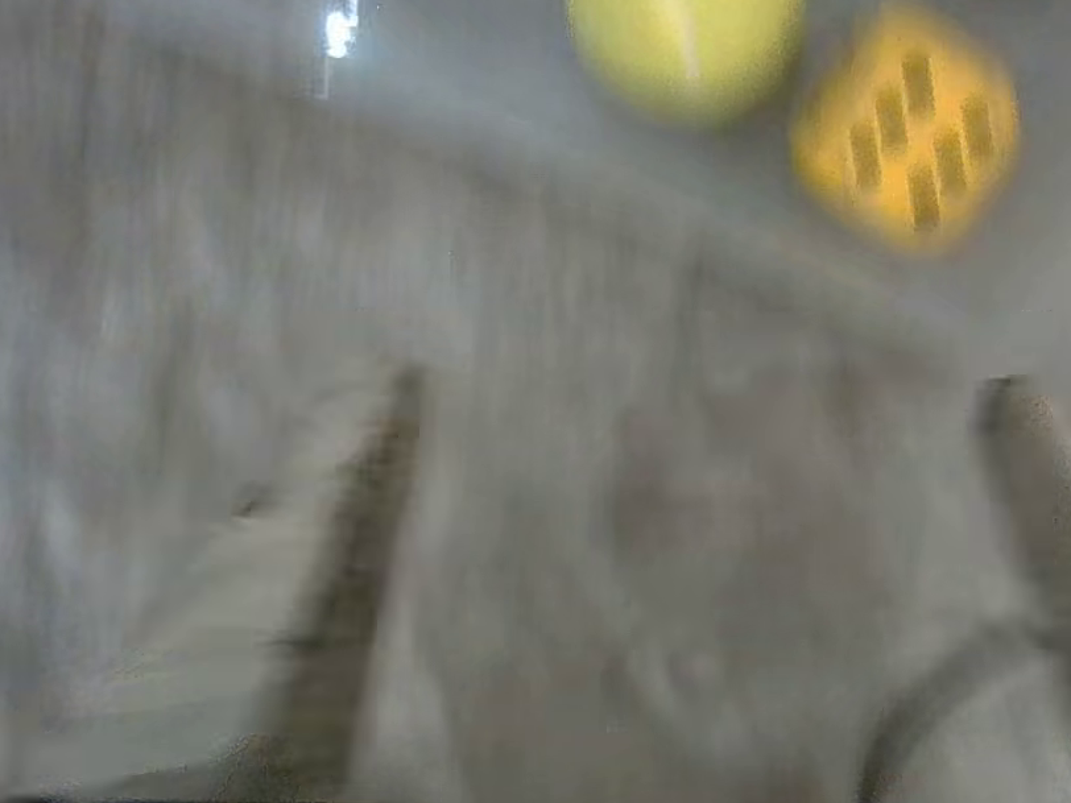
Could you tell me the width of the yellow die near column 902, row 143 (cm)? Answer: 6.2 centimeters
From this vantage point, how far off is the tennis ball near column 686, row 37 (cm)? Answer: 23.2 centimeters
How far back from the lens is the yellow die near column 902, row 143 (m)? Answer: 0.247 meters
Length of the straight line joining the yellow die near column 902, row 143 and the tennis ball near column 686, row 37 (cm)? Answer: 7.0 centimeters
